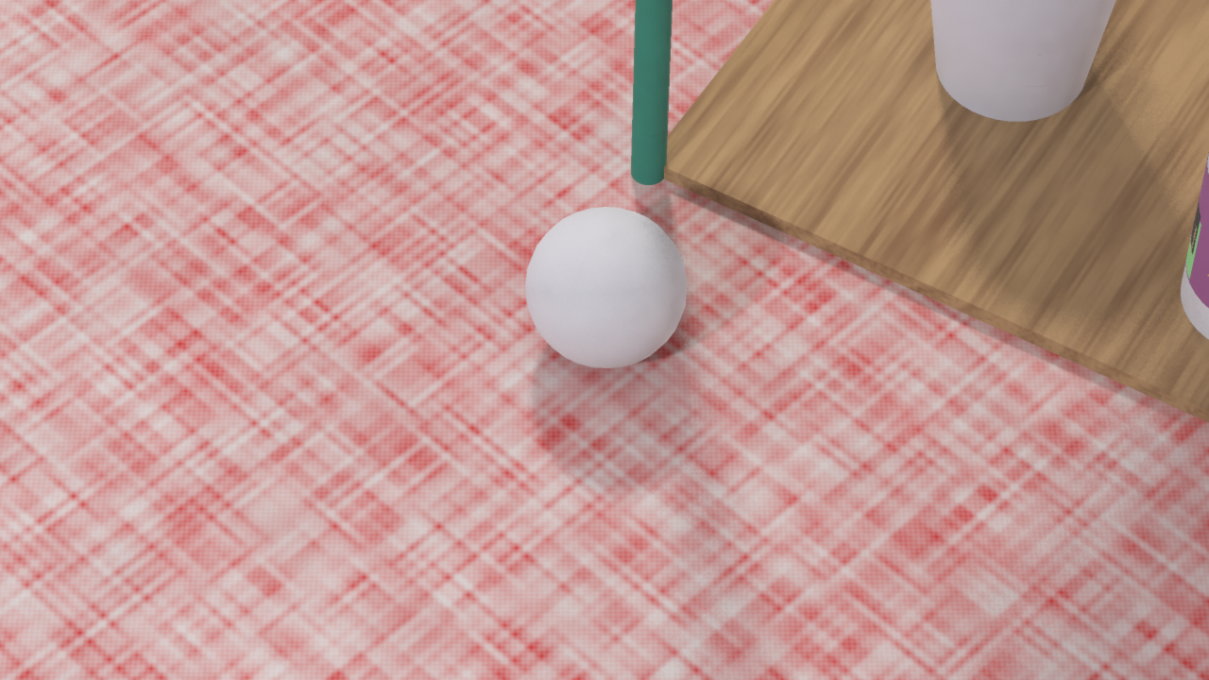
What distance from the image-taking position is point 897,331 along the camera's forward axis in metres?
1.31

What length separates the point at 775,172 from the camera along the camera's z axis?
134.7cm

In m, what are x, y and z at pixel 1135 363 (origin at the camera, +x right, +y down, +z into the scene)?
(0.188, 0.008, 1.292)

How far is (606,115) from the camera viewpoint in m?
1.37

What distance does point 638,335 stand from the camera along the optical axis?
1263 mm

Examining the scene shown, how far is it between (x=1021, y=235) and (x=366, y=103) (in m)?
0.25

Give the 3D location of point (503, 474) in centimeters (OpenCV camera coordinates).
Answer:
(-3.5, 4.7, 126.6)

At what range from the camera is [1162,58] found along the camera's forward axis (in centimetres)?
138.6

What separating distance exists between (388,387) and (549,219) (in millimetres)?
97

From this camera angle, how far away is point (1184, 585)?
1.24m

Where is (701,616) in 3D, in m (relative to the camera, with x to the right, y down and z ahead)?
(0.033, 0.093, 1.230)

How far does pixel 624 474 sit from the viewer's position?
4.157 feet

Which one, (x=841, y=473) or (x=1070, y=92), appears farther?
(x=1070, y=92)

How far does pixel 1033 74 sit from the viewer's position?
1338 mm

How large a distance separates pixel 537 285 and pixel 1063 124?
225 mm

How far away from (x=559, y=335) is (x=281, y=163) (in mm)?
151

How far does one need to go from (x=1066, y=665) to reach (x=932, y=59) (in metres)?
0.27

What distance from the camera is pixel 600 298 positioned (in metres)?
1.25

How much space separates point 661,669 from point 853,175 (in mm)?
226
